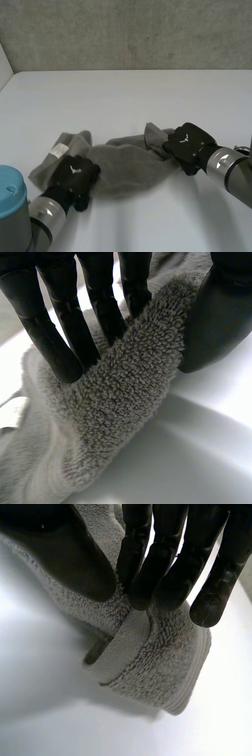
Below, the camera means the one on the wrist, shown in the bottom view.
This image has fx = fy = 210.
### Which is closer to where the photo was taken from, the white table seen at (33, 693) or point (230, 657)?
white table seen at (33, 693)

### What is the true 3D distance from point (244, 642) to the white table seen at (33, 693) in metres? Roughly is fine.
0.47

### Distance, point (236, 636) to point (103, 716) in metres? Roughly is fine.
0.39

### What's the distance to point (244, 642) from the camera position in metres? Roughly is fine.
0.48

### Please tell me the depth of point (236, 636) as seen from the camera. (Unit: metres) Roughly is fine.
0.47

